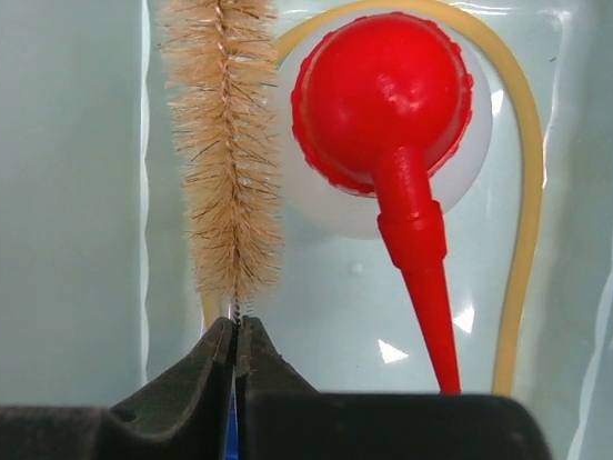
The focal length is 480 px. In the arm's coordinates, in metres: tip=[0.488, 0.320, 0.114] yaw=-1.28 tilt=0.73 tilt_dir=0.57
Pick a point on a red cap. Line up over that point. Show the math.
Red cap: pixel (381, 95)
Going straight down, the gripper lands at: (284, 276)
Offset right in the image ~ 0.041 m
Offset up in the image ~ 0.058 m
Image right, in the arm's axes = (cos(yaw), sin(yaw)) = (cos(-1.28), sin(-1.28)) = (0.287, -0.958)
Image up, in the arm's axes = (-sin(yaw), cos(yaw)) = (0.958, 0.287)
Move = offset right * image right + offset up * image up = 0.041 * (0.287, -0.958) + 0.058 * (0.958, 0.287) = (0.067, -0.023) m
Goal = tip + move = (0.488, 0.320) + (0.067, -0.023) = (0.555, 0.297) m
Distance to move = sqrt(0.067**2 + (-0.023)**2) = 0.071 m
Lined up already (within 0.02 m)? 0.071 >= 0.02, so no
